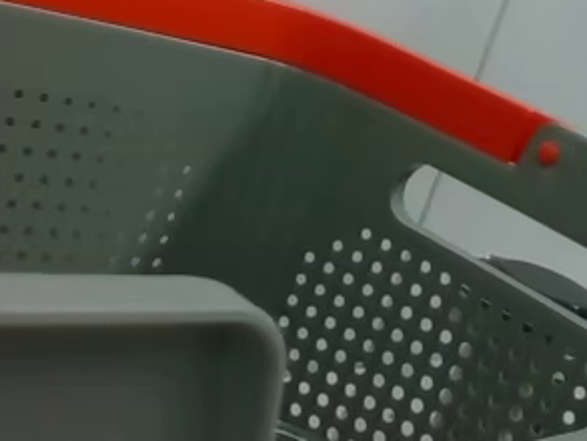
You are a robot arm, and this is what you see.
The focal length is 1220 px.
Which object lies further away from the lens, the spot at (541, 251) or the spot at (105, 213)? Reply in plain English.
Answer: Looks like the spot at (541, 251).
What distance separates the spot at (323, 53) from the camera, in centimeters? Reply in plain English.
Answer: Roughly 49.6 centimeters from the viewpoint.
Need the farther of the spot at (551, 377) and the spot at (483, 57) from the camera. Reply in plain English.
Answer: the spot at (483, 57)
Is the spot at (451, 377) further away from the camera than the spot at (481, 239)? (Y/N)
Answer: N
What's the 3D distance the spot at (483, 57) to the spot at (481, 239), in centimeters? Reply in plain English.
Answer: My estimate is 13.9 centimeters.
